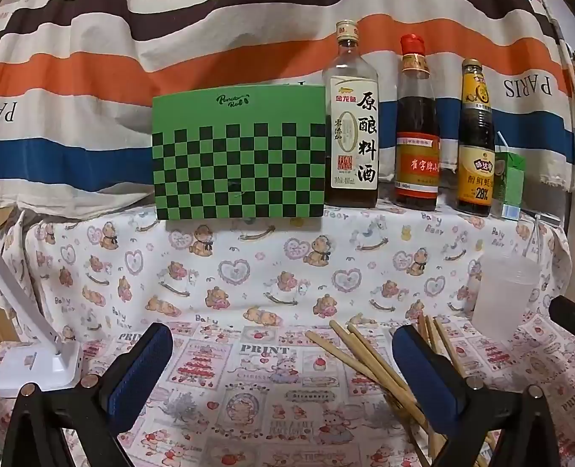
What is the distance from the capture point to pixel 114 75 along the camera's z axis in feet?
0.764

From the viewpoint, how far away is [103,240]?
0.272 meters

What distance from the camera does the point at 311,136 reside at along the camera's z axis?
0.232m

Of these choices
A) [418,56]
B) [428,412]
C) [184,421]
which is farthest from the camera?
[418,56]

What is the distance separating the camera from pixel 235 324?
1.007ft

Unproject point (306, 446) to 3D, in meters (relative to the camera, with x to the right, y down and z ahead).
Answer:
(0.015, 0.157, 0.144)

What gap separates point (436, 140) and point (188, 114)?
0.294 meters

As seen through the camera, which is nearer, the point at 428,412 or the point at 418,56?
the point at 428,412

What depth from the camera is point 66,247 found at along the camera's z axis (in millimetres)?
272

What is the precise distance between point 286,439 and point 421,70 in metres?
0.434

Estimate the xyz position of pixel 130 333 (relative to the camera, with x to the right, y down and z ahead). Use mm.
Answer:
(-208, 129, 280)

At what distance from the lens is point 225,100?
218mm

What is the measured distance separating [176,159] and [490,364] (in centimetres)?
41.0

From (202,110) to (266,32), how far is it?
0.565 feet

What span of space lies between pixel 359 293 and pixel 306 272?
0.073 meters

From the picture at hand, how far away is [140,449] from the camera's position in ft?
0.394

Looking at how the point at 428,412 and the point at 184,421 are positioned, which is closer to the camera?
the point at 428,412

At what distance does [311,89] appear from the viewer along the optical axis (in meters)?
0.218

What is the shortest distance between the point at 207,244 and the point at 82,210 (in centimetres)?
18.8

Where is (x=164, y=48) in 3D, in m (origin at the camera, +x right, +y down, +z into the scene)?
(-0.160, -0.250, 0.252)

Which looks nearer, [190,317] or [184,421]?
[184,421]

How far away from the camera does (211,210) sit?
24.9 centimetres

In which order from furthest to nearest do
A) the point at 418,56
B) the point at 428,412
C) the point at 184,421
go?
the point at 418,56 → the point at 184,421 → the point at 428,412
